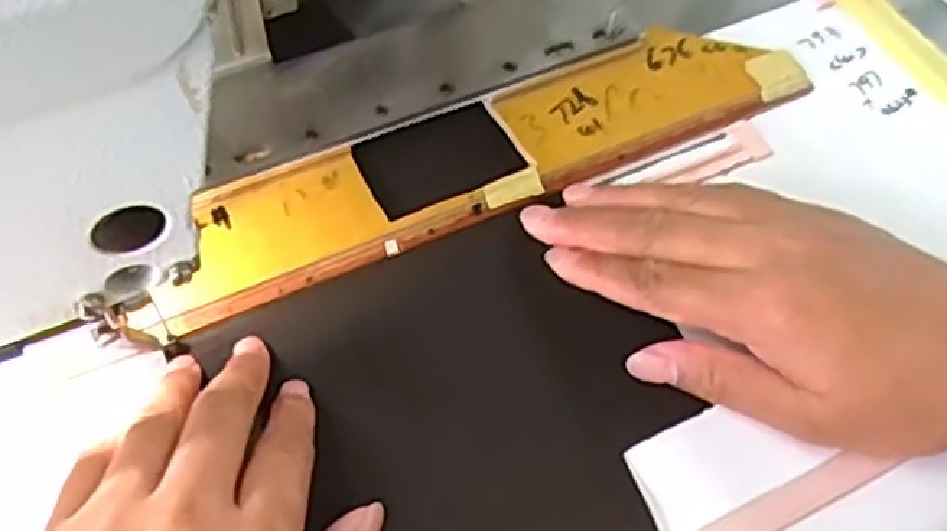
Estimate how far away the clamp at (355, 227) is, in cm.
37.9
